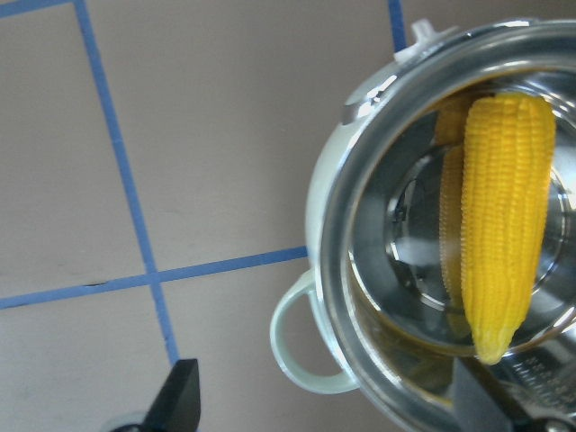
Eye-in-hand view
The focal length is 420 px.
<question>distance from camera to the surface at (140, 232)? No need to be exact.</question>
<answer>35 cm</answer>
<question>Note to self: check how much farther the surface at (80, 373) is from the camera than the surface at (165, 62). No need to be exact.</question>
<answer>5 cm</answer>
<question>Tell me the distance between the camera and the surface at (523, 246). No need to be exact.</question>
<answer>25 cm</answer>
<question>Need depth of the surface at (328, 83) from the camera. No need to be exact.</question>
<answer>33 cm</answer>
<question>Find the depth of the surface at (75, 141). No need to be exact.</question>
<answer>34 cm</answer>
